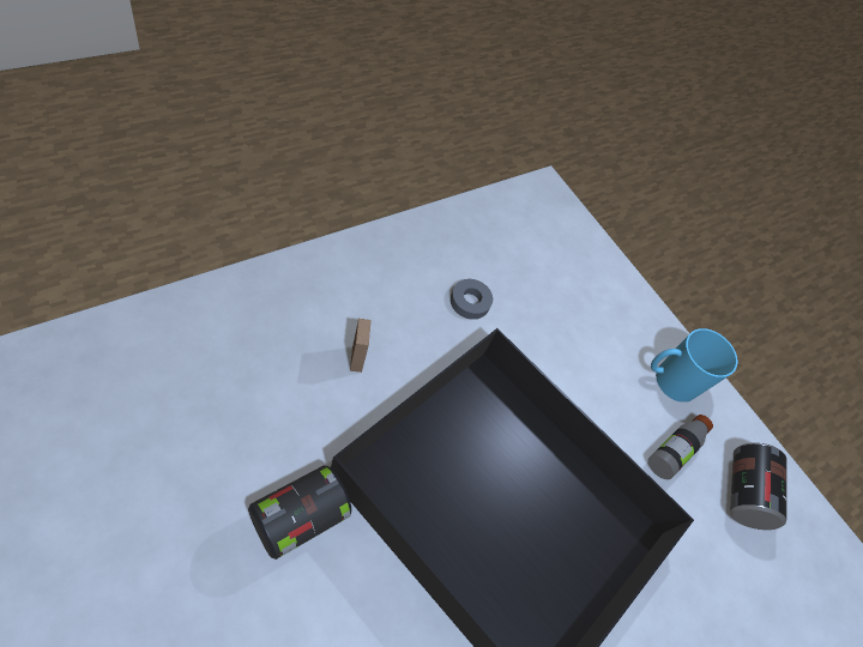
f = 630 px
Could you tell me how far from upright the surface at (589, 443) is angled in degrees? approximately 0 degrees
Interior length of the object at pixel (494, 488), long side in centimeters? approximately 37 centimeters
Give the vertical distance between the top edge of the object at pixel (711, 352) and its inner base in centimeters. approximately 10 centimeters
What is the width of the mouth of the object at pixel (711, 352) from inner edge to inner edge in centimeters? approximately 8 centimeters
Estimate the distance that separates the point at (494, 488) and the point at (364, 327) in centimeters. approximately 29 centimeters
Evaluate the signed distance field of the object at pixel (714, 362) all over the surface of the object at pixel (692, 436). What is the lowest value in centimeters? approximately 3 centimeters
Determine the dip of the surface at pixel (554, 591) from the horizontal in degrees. approximately 0 degrees
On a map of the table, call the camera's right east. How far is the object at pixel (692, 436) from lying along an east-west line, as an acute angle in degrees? approximately 41 degrees
